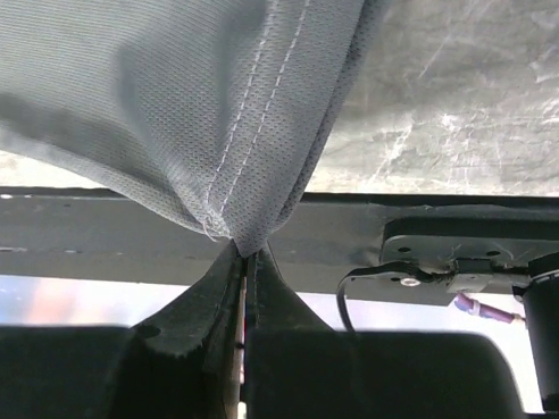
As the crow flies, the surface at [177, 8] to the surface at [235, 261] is 7.0 centimeters.
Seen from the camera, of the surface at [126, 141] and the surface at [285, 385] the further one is the surface at [126, 141].
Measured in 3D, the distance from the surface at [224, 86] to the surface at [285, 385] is 10.6 centimeters.
